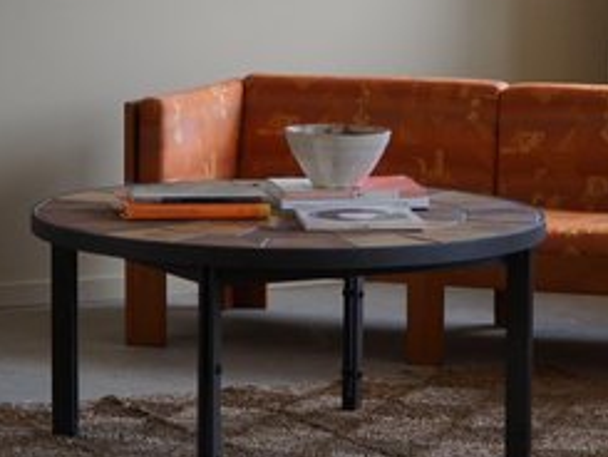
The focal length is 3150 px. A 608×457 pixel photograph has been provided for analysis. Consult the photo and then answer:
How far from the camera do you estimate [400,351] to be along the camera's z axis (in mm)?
8750

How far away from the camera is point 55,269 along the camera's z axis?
24.5ft

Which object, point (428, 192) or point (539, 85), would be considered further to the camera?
point (539, 85)

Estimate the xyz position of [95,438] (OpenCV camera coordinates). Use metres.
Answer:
(-0.49, 0.49, 7.43)

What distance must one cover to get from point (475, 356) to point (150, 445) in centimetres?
159

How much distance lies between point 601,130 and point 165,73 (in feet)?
5.14

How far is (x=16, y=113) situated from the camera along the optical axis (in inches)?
378

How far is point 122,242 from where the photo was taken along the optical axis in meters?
6.90

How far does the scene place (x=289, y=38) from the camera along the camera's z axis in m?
10.1

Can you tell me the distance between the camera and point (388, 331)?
909 centimetres

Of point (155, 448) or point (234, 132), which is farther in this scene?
point (234, 132)

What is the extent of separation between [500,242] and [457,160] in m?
2.23

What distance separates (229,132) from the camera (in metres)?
9.30

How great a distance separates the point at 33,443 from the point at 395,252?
1.14 m

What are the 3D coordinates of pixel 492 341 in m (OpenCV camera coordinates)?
(0.53, 0.32, 8.95)

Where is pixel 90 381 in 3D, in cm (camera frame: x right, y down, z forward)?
(-56, 40, 826)

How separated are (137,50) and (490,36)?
4.30 feet

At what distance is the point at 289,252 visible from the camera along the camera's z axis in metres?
6.69

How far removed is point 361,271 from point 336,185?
711mm

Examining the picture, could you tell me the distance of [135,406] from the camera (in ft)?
25.7
